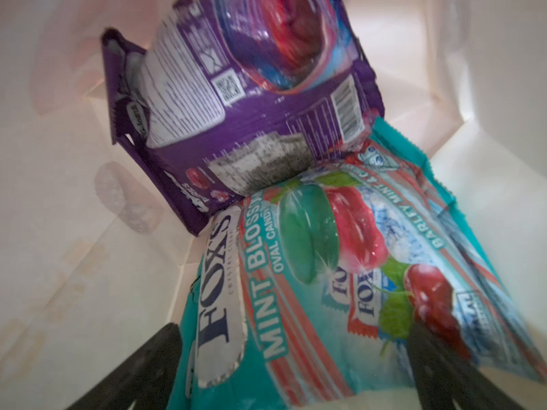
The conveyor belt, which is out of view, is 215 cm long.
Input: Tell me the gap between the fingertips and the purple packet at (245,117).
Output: Close to 9.5 centimeters.
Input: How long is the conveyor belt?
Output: The conveyor belt is 215 cm long.
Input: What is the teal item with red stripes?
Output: A bag of candy
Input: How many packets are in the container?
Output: Two
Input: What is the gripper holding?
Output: Nothing is clearly held
